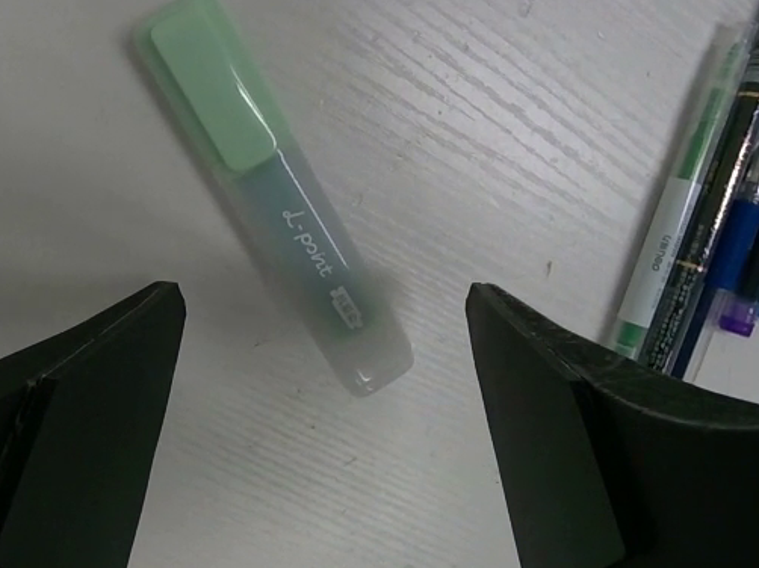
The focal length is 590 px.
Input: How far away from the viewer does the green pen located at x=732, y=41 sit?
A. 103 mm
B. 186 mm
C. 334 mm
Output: B. 186 mm
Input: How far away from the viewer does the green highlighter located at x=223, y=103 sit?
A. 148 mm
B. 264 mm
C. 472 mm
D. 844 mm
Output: A. 148 mm
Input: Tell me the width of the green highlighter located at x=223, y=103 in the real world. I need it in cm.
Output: 2.3 cm.
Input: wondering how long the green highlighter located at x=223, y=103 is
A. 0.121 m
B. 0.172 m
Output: A. 0.121 m
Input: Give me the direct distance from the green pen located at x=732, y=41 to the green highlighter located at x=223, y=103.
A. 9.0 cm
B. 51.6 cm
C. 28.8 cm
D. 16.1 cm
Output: D. 16.1 cm
